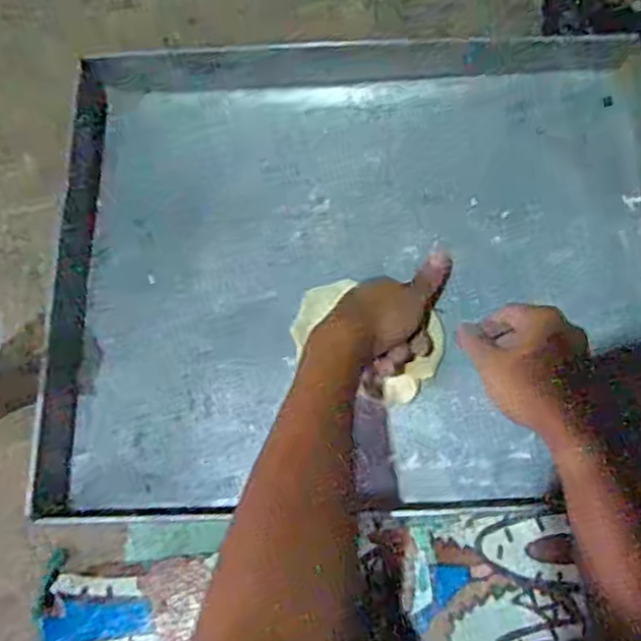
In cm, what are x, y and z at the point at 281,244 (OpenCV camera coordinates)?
(-3.2, -6.7, 65.0)

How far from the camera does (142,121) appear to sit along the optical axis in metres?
0.675

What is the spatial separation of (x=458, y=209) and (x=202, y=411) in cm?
28.9

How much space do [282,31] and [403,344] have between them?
372mm

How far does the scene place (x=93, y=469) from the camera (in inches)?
23.11

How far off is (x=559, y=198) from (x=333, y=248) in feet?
0.689

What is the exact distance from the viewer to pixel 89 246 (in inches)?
25.53

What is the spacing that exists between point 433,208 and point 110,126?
0.297 meters

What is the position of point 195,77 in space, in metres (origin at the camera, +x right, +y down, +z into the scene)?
(-0.109, -0.219, 0.680)

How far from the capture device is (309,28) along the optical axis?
721 mm

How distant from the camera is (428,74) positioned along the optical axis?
0.674 meters

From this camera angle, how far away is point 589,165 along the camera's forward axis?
2.007ft

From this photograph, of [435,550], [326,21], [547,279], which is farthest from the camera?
[326,21]

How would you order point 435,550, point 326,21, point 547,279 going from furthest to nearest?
1. point 326,21
2. point 547,279
3. point 435,550

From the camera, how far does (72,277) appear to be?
0.637 meters

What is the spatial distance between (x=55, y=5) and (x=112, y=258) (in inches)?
11.23

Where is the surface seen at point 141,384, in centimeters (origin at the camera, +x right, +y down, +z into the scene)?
(-14.8, 5.6, 61.8)

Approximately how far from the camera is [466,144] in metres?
0.653

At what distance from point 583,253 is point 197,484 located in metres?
0.384

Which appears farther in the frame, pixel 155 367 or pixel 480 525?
pixel 155 367

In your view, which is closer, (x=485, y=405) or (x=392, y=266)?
(x=485, y=405)

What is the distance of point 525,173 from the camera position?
25.02 inches

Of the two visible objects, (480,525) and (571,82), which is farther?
(571,82)
